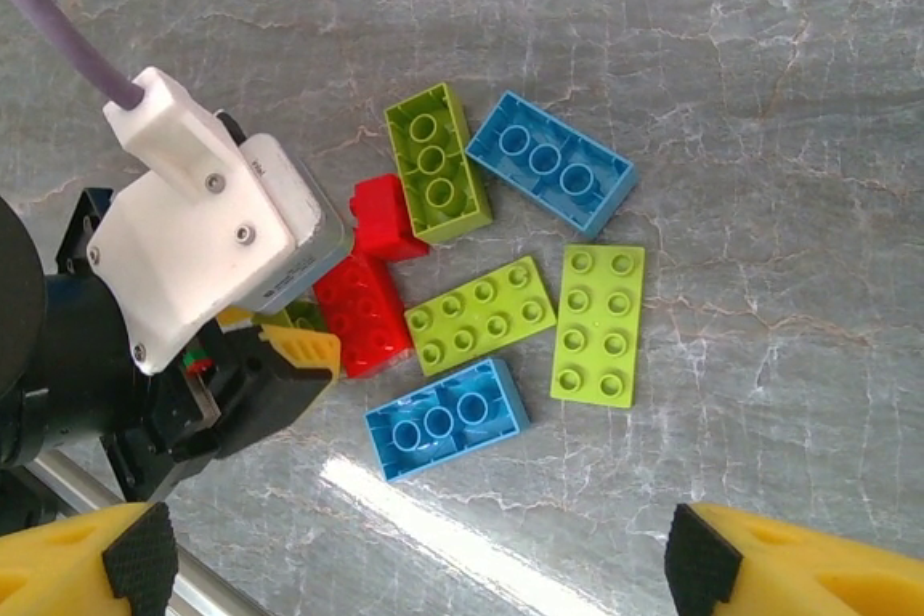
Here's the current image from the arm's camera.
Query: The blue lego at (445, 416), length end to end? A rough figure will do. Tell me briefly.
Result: 7 cm, roughly.
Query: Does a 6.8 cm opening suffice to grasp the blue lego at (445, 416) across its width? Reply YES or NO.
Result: YES.
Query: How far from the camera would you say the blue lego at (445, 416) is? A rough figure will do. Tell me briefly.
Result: I'd estimate 27 cm.
